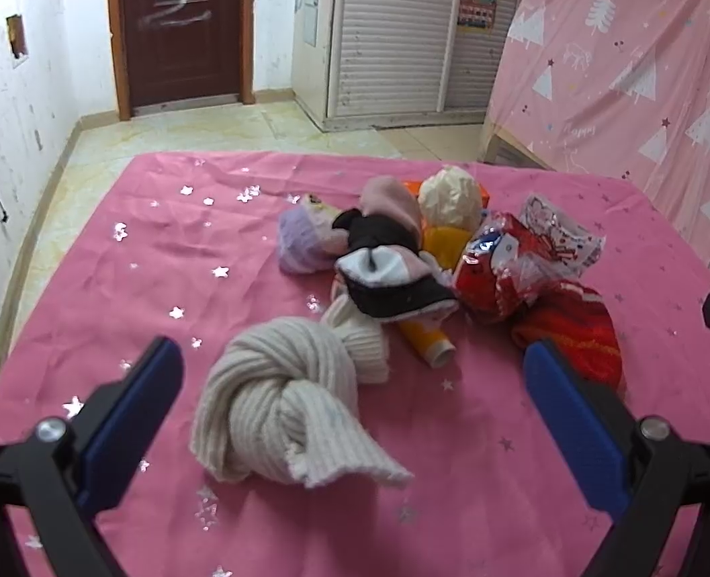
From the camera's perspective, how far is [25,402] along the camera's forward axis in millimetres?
167

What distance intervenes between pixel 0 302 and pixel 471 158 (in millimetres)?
2277

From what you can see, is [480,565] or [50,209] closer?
[480,565]

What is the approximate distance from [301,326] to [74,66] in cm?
267.3

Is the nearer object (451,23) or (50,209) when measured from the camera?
(50,209)

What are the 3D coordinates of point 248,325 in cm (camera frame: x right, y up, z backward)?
(-6.1, -2.2, -23.3)

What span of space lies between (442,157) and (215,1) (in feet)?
5.509

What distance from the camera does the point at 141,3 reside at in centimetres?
176.8

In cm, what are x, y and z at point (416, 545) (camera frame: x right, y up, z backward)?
(2.6, -11.1, -15.1)

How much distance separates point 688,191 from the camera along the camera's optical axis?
108.3 cm

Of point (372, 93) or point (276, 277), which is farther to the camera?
point (372, 93)

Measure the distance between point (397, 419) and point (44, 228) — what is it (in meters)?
1.825

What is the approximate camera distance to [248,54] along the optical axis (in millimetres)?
2244

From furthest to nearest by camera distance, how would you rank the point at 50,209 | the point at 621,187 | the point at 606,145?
the point at 50,209
the point at 606,145
the point at 621,187

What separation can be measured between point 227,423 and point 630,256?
354 mm

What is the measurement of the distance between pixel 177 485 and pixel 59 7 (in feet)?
8.510

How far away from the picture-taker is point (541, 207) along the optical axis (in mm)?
241

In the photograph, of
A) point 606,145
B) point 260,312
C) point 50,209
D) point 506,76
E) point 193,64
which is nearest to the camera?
point 260,312

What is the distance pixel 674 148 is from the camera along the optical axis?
111.6cm

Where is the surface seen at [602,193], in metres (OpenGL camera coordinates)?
(0.282, 0.099, -0.399)

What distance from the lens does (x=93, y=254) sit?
10.10 inches

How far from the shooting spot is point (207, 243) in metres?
0.281

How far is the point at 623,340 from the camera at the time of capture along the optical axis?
0.244 metres
